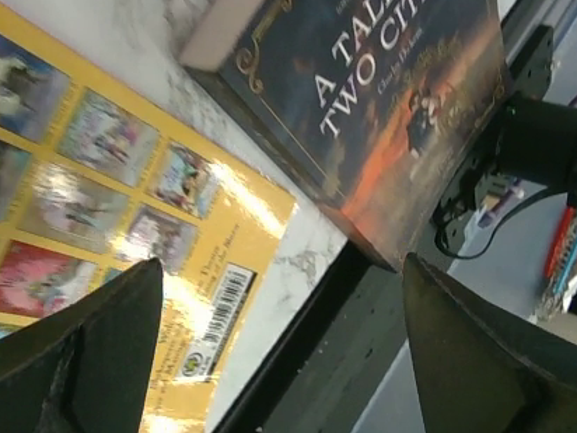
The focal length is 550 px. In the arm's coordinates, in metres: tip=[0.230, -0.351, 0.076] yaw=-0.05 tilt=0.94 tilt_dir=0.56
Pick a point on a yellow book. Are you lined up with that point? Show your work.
Yellow book: pixel (3, 177)
Going straight down, the gripper lands at: (147, 208)
Error right in the picture ≈ -0.044 m
Error up in the picture ≈ 0.025 m
Picture right, in the arm's axes = (cos(yaw), sin(yaw)) = (cos(-0.05), sin(-0.05)) = (0.999, -0.050)
Picture up, in the arm's axes = (-sin(yaw), cos(yaw)) = (0.050, 0.999)
Move = error right × picture right + error up × picture up = -0.044 × (0.999, -0.050) + 0.025 × (0.050, 0.999) = (-0.043, 0.027) m
New position = tip + move = (0.230, -0.351) + (-0.043, 0.027) = (0.187, -0.324) m
Length of the move = √((-0.043)² + 0.027²) = 0.051 m
Lined up (within 0.02 m)? 0.051 ≥ 0.02, so no
